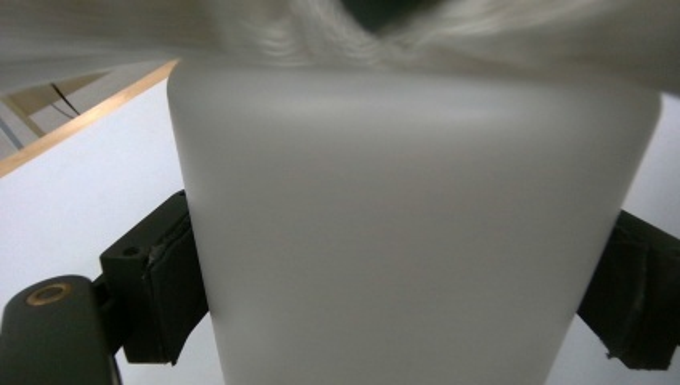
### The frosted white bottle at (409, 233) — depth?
Roughly 5.5 cm.

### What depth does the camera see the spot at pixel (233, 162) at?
Roughly 5.5 cm.

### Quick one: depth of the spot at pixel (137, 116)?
Roughly 34.4 cm.

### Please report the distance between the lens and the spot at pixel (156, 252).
Roughly 6.8 cm.

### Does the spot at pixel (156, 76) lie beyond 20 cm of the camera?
Yes.

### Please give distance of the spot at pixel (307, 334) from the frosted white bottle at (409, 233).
Roughly 2.9 cm.

